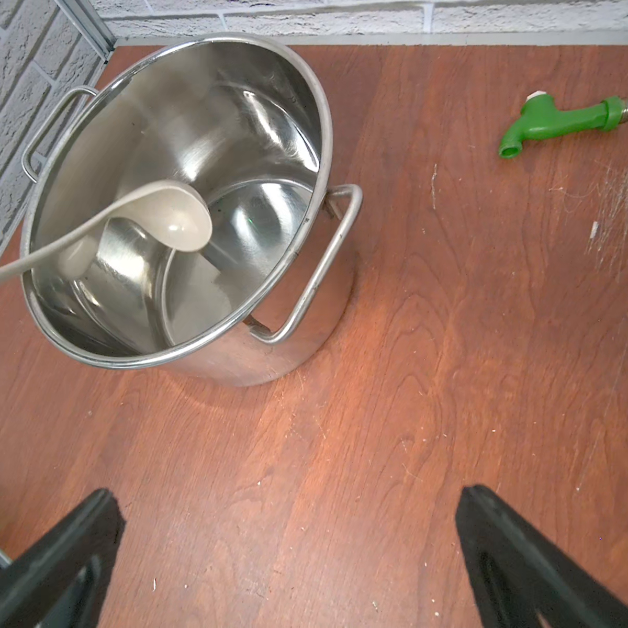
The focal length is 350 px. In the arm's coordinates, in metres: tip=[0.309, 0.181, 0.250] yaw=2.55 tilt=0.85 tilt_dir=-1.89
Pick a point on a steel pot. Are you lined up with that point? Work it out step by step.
Steel pot: pixel (212, 116)
Spot straight below the gripper: (372, 466)
Offset right in the image ≈ -0.134 m
Offset up in the image ≈ 0.314 m
Image right, in the arm's axes = (cos(yaw), sin(yaw)) = (cos(2.55), sin(2.55)) = (-0.830, 0.558)
Image up, in the arm's axes = (-sin(yaw), cos(yaw)) = (-0.558, -0.830)
Move = offset right * image right + offset up * image up = -0.134 * (-0.830, 0.558) + 0.314 * (-0.558, -0.830) = (-0.064, -0.335) m
New position = tip + move = (0.309, 0.181) + (-0.064, -0.335) = (0.245, -0.154) m
Distance to move = sqrt((-0.064)^2 + (-0.335)^2) = 0.341 m
Lined up (within 0.02 m)? 0.341 >= 0.02, so no
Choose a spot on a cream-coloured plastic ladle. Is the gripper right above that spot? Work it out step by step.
Cream-coloured plastic ladle: pixel (164, 205)
Spot straight below the gripper: (372, 466)
Offset right in the image ≈ -0.153 m
Offset up in the image ≈ 0.196 m
Image right, in the arm's axes = (cos(yaw), sin(yaw)) = (cos(2.55), sin(2.55)) = (-0.830, 0.558)
Image up, in the arm's axes = (-sin(yaw), cos(yaw)) = (-0.558, -0.830)
Move = offset right * image right + offset up * image up = -0.153 * (-0.830, 0.558) + 0.196 * (-0.558, -0.830) = (0.018, -0.248) m
New position = tip + move = (0.309, 0.181) + (0.018, -0.248) = (0.327, -0.067) m
Distance to move = sqrt(0.018^2 + (-0.248)^2) = 0.249 m
Lined up (within 0.02 m)? 0.249 >= 0.02, so no
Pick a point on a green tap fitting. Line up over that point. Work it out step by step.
Green tap fitting: pixel (544, 123)
Spot straight below the gripper: (372, 466)
Offset right in the image ≈ 0.186 m
Offset up in the image ≈ 0.295 m
Image right, in the arm's axes = (cos(yaw), sin(yaw)) = (cos(2.55), sin(2.55)) = (-0.830, 0.558)
Image up, in the arm's axes = (-sin(yaw), cos(yaw)) = (-0.558, -0.830)
Move = offset right * image right + offset up * image up = 0.186 * (-0.830, 0.558) + 0.295 * (-0.558, -0.830) = (-0.319, -0.141) m
New position = tip + move = (0.309, 0.181) + (-0.319, -0.141) = (-0.010, 0.040) m
Distance to move = sqrt((-0.319)^2 + (-0.141)^2) = 0.349 m
Lined up before the move (within 0.02 m)? 0.349 >= 0.02, so no
